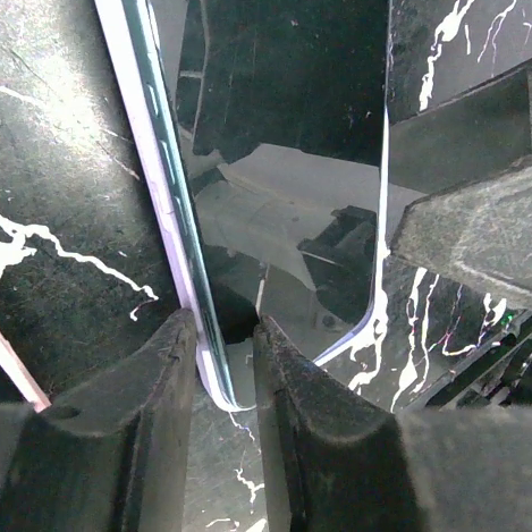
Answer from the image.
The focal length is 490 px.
**Relative to my fingertips, how far to the side is the phone at column 251, row 66 (meters)? Just the number. Use signs: + is right.**
0.008

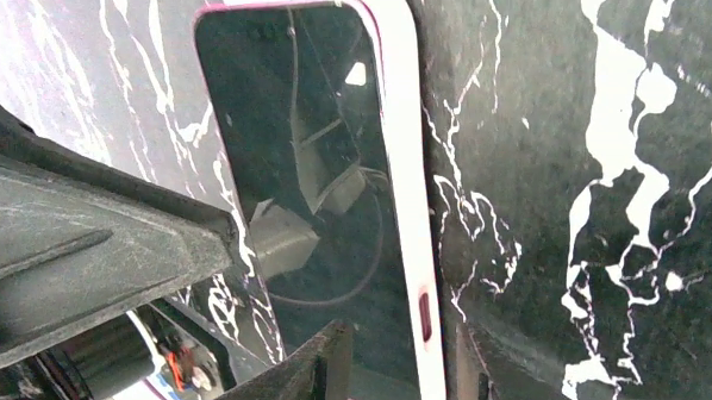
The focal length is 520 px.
**Relative to my fingertips, how far to the side is the phone at column 306, row 44 (meters)? Just the number. Count right as positive.**
-0.024

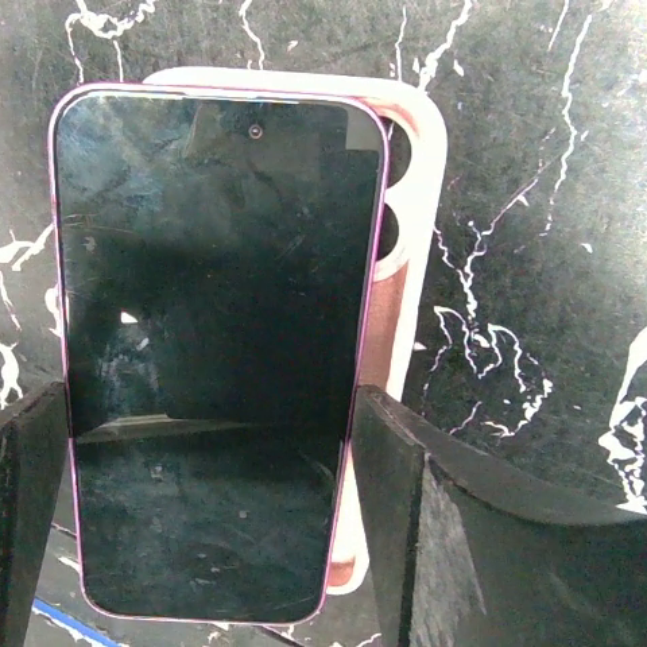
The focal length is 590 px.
**Relative to my fingertips, how far to the side is the phone at column 217, row 182 (meters)? Just the number. Positive means right.**
0.003

